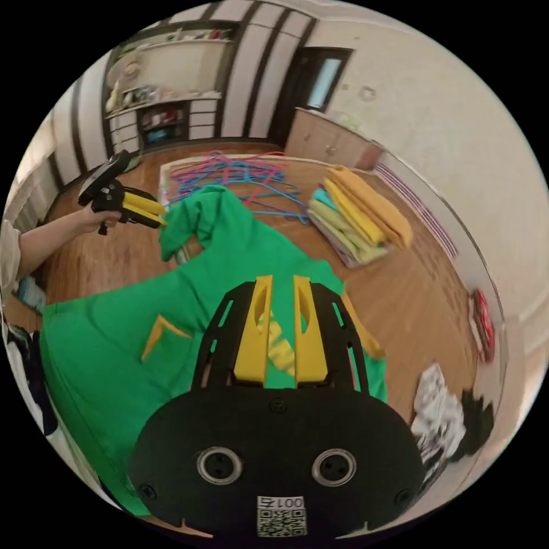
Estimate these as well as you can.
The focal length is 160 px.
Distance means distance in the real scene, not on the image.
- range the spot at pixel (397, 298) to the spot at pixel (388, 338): 168 mm
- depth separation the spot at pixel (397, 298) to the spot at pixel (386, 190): 640 mm
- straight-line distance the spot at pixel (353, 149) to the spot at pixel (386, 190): 495 mm
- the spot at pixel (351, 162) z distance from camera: 1186 mm
